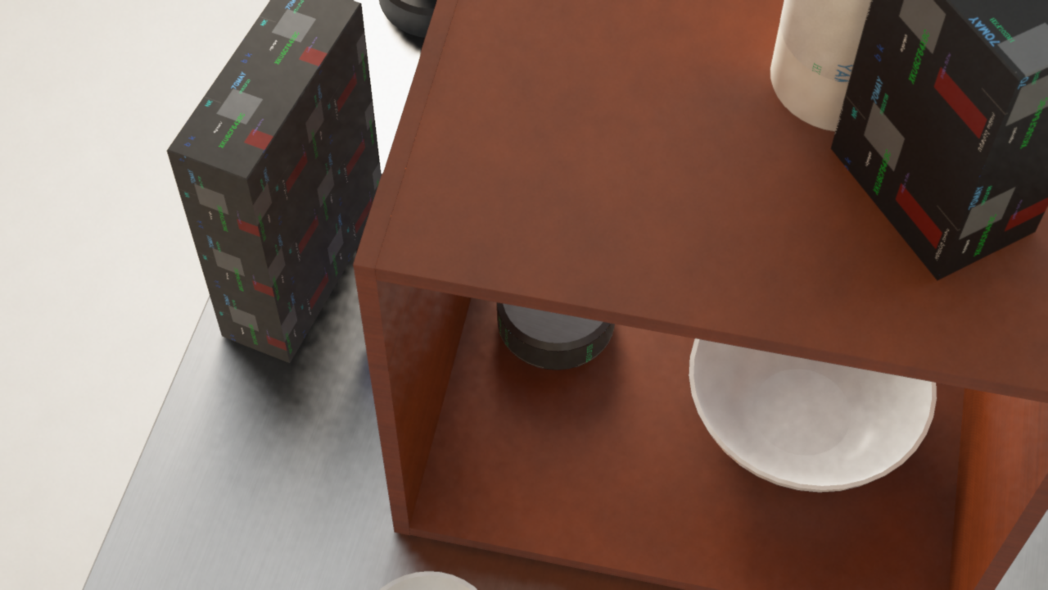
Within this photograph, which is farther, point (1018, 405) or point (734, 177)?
point (1018, 405)

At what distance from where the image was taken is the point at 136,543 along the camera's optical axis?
110.1 cm

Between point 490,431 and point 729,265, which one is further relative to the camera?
point 490,431

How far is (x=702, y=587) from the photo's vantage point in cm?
107.6

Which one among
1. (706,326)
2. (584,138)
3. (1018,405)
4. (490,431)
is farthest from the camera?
(490,431)

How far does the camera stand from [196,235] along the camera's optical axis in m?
1.073

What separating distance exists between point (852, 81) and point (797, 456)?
37.6 centimetres

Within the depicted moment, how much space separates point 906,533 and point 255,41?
0.538 meters

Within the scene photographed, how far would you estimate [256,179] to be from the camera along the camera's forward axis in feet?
3.280

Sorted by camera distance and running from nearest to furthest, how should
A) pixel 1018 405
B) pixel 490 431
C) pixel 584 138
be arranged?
pixel 584 138, pixel 1018 405, pixel 490 431

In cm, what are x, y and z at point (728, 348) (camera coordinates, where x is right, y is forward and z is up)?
(14.3, 114.5, -3.8)

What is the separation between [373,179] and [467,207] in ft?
1.227

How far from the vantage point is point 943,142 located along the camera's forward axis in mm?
763

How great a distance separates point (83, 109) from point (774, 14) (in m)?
1.340

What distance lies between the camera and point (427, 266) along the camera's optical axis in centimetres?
82.6

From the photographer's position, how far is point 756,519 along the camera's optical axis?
1101 millimetres

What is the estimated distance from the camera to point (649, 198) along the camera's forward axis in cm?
84.9

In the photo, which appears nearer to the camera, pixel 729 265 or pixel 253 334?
pixel 729 265

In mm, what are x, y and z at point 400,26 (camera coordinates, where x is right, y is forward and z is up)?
(-101, 1334, 219)

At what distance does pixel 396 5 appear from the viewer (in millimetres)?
1316

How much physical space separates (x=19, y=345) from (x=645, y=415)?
99.1cm

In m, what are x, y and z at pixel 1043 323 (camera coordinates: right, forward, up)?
(0.257, 0.810, -0.014)

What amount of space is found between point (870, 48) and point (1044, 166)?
9.9 cm
